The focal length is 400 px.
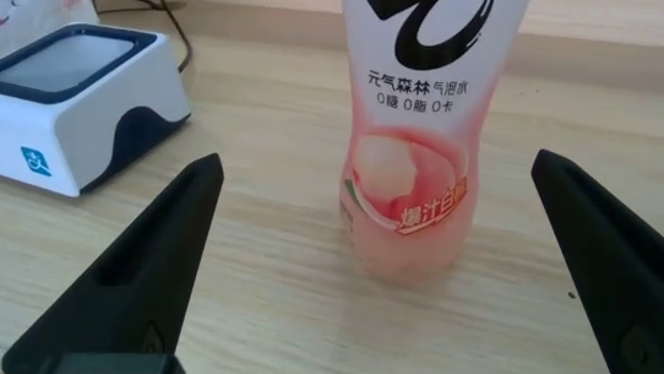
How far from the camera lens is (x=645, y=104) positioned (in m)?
0.328

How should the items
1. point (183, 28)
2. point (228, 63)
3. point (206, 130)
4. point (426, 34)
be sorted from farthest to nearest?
1. point (183, 28)
2. point (228, 63)
3. point (206, 130)
4. point (426, 34)

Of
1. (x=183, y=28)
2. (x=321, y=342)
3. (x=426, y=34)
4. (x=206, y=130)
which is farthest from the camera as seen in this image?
(x=183, y=28)

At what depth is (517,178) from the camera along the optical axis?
0.871ft

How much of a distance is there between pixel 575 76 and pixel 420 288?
291 millimetres

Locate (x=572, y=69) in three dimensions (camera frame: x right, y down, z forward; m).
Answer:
(0.237, -0.116, 0.382)

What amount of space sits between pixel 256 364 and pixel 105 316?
0.125 meters

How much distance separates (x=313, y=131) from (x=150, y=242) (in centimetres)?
23.4

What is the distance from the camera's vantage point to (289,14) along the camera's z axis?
0.535 metres

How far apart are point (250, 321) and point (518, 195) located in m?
0.178

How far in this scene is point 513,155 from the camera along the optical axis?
28.4 cm

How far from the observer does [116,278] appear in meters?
0.083

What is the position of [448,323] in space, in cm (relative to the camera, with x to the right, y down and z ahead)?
(5.7, 6.6, 19.3)

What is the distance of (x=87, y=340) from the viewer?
0.222 ft

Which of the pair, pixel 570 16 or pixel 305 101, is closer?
pixel 305 101

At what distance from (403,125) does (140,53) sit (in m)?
0.213

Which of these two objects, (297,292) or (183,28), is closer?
(297,292)

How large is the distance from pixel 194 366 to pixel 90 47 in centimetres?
23.4

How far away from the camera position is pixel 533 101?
1.111 ft

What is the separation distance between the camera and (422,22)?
4.50 inches

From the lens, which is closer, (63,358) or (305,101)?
(63,358)

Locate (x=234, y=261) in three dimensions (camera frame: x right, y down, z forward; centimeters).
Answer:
(-5.3, 4.1, 22.5)

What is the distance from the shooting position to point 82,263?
9.03 inches
